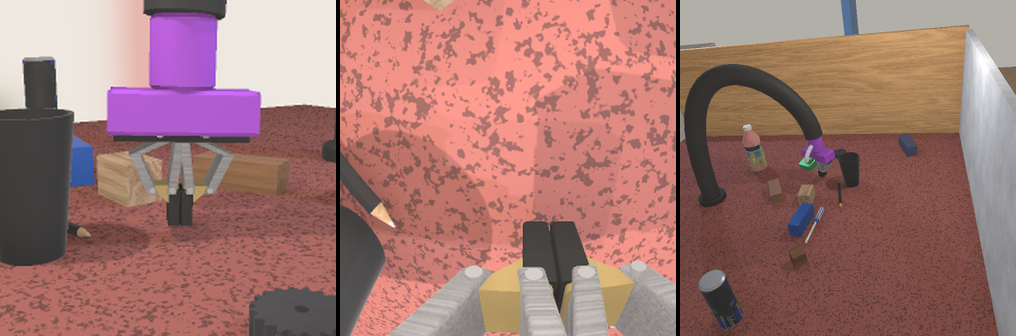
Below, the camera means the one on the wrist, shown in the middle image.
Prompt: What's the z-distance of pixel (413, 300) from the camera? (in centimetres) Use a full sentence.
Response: From where the picture was taken, pixel (413, 300) is about 12.8cm away.

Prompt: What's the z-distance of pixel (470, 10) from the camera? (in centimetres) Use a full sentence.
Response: From where the picture was taken, pixel (470, 10) is about 6.9cm away.

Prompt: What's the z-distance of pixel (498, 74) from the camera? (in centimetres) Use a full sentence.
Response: From where the picture was taken, pixel (498, 74) is about 7.7cm away.

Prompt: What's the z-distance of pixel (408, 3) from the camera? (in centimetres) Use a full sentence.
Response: From where the picture was taken, pixel (408, 3) is about 6.9cm away.

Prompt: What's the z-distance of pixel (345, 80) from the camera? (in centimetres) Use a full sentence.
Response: From where the picture was taken, pixel (345, 80) is about 8.2cm away.

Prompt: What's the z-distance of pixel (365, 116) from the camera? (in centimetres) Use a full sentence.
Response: From where the picture was taken, pixel (365, 116) is about 8.7cm away.

